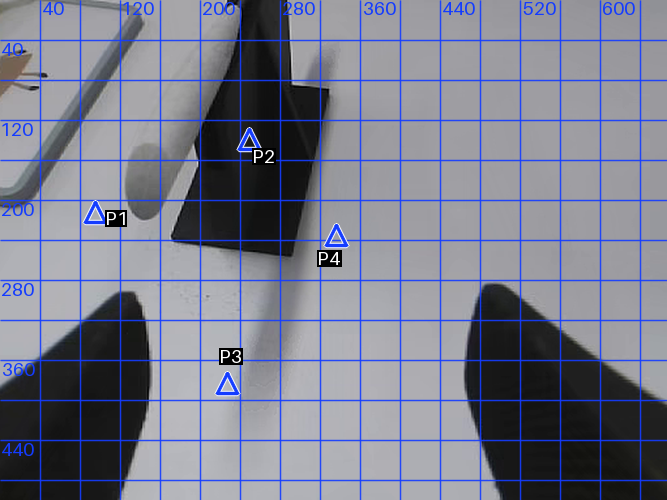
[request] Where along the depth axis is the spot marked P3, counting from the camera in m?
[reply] About 0.356 meters
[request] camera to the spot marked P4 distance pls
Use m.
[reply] About 0.415 meters
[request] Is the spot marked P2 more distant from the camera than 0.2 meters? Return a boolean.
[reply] True
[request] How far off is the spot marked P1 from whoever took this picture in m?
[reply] About 0.423 meters
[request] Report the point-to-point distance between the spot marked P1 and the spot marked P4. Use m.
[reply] About 0.160 meters
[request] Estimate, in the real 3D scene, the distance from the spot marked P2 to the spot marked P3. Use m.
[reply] About 0.139 meters
